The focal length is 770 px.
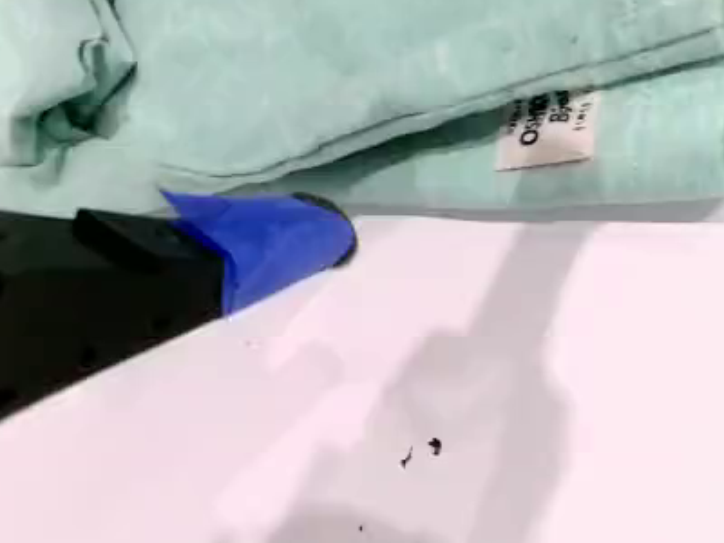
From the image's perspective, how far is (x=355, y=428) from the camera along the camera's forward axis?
17.0 centimetres

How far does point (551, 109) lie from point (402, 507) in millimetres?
92

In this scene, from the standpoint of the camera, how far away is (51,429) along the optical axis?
0.229 meters

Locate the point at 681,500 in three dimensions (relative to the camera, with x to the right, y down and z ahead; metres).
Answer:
(0.054, 0.042, 0.128)

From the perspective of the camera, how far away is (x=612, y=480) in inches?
5.34

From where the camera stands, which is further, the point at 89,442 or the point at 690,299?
the point at 89,442

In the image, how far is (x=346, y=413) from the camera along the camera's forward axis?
0.563 feet

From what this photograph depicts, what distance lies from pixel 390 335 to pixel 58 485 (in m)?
0.113

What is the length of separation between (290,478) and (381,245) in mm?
61

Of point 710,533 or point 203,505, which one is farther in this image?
point 203,505

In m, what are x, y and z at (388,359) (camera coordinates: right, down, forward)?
(0.006, 0.021, 0.168)

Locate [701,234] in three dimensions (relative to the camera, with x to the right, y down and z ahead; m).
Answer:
(0.060, -0.007, 0.133)

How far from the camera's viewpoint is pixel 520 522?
144 mm

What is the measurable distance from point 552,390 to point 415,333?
0.033m

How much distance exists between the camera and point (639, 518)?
5.18 inches

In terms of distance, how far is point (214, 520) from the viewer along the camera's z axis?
19.0cm

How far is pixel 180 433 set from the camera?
0.662 ft

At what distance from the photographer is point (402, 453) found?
16.1cm

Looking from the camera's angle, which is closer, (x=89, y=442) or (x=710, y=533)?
(x=710, y=533)

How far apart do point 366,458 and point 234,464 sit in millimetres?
39

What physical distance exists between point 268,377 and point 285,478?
0.026 metres
